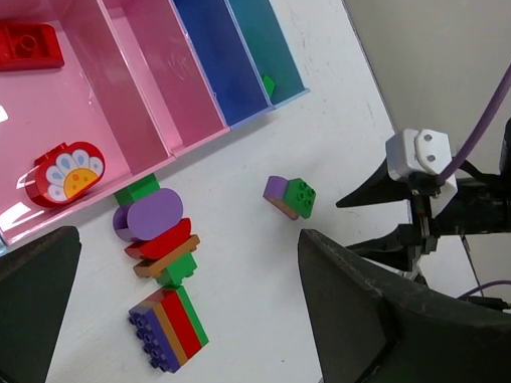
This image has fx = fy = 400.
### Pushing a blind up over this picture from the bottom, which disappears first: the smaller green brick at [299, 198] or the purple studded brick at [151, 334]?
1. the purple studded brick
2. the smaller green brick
1.

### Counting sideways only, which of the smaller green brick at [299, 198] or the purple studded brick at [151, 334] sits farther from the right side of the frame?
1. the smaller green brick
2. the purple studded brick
2.

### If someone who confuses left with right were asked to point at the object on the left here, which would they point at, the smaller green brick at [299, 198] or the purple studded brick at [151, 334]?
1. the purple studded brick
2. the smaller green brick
2.

